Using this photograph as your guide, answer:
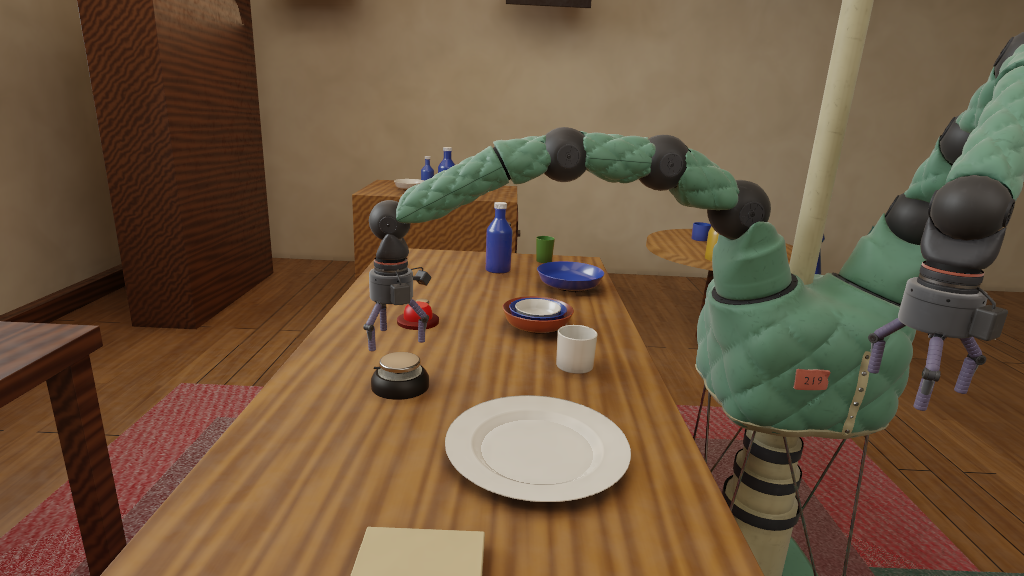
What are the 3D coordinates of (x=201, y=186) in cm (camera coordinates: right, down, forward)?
(-173.8, -56.8, 326.4)

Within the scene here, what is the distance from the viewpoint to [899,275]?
1125 mm

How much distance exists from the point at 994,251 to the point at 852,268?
523 mm

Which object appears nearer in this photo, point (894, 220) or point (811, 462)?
point (894, 220)

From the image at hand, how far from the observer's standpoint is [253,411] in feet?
3.621

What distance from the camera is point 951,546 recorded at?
6.158 feet

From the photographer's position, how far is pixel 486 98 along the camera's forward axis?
4309 mm

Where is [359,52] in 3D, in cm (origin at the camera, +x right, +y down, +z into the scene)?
(-110.3, -170.3, 421.6)

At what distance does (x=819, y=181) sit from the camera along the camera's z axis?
1.173 m

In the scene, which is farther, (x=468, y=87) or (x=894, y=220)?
(x=468, y=87)

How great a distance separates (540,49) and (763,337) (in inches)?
141.56

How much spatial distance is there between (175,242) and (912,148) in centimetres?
505.7

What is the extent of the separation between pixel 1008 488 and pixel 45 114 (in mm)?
5183

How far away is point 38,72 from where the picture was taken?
3434mm

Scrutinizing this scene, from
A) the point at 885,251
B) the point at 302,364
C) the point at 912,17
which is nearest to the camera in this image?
the point at 885,251

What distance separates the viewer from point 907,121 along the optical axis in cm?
434.1

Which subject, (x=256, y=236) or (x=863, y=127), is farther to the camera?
(x=863, y=127)

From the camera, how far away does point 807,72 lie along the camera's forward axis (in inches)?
166.87

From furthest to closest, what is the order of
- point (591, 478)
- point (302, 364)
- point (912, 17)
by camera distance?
point (912, 17) → point (302, 364) → point (591, 478)

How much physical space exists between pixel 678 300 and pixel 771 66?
72.18 inches

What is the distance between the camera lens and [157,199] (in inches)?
120.09

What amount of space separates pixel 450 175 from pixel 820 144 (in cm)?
73.6

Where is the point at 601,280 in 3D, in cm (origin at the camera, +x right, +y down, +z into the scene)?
(30.8, -2.6, 200.8)
